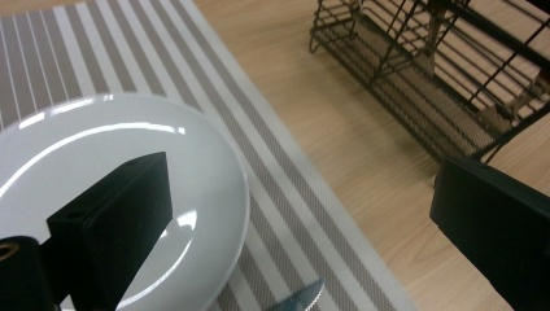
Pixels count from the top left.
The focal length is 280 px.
Judging from the image, how far is the surface at (301, 166) from the plate at (97, 149)? Answer in centimeters. Digits only.
16.8
Judging from the image, how far is the surface at (516, 255) from the surface at (97, 48)? Answer in centimeters. Digits only.
35.8
Judging from the image, how far is the surface at (327, 103) from the surface at (134, 125)? Answer in centimeters. Digits only.
18.2
Judging from the image, how far is the surface at (30, 162) from the surface at (402, 69)? Answer in centimeters. Digits only.
35.3
Of the surface at (327, 103) and the surface at (301, 166), which sits deeper in the scene?
surface at (327, 103)
In terms of distance to the camera, which is greater: the surface at (516, 255) or the plate at (97, 149)?
plate at (97, 149)
What's farther from the viewpoint: the surface at (97, 48) or the surface at (30, 162)?
surface at (97, 48)
